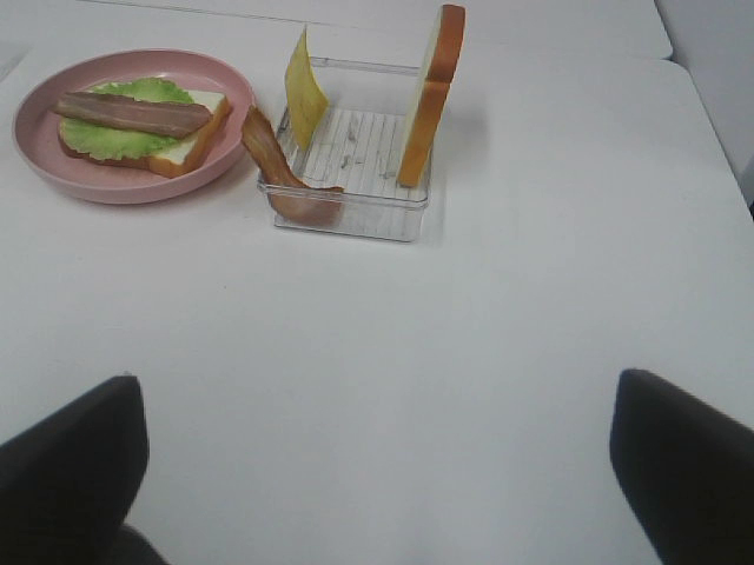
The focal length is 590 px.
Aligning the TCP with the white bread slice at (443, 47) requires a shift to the right.
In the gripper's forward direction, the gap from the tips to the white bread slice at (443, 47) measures 13.5 inches.
